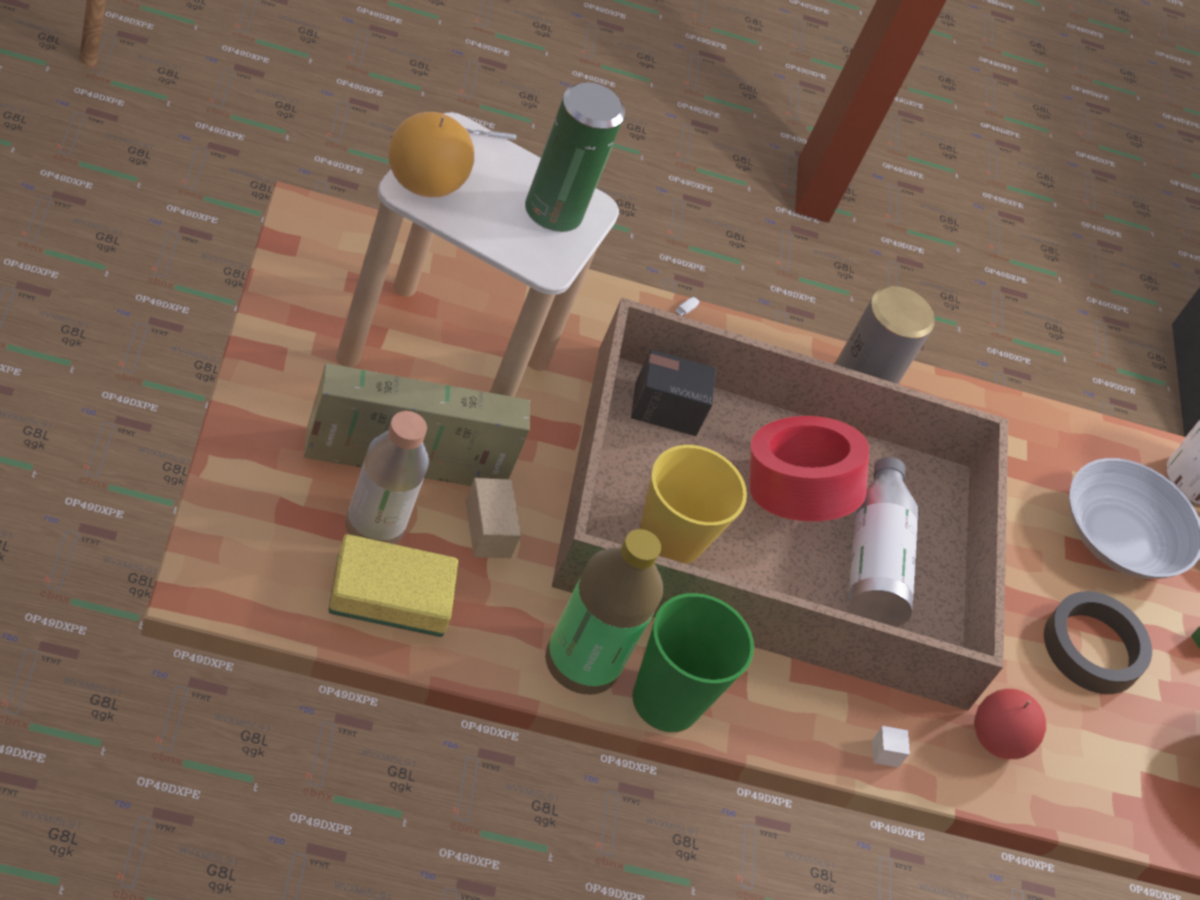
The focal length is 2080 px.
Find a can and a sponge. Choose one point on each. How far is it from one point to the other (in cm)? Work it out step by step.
Can: pixel (888, 334), depth: about 201.1 cm
Sponge: pixel (393, 586), depth: about 176.6 cm
Offset across the image: about 50.7 cm
Depth offset = 201.1 - 176.6 = 24.5 cm
Distance = sqrt(offset across the image^2 + depth offset^2) = sqrt(50.7^2 + 24.5^2) = 56.3 cm
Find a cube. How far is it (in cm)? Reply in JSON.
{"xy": [890, 746], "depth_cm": 182.0}
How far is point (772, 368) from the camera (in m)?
2.023
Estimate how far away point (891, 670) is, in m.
1.871
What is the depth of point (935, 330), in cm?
344.6
